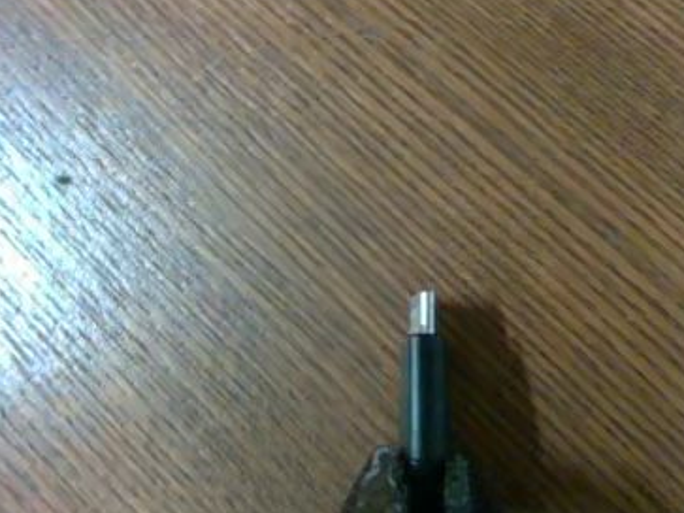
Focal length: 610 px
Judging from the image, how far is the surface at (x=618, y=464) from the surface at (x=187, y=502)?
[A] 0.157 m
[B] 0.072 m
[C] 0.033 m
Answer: B
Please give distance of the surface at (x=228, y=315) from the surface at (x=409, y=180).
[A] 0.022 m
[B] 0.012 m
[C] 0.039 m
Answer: C
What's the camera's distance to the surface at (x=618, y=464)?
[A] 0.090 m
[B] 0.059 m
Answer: A
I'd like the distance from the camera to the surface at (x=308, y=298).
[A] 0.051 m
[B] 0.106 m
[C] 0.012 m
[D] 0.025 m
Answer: B
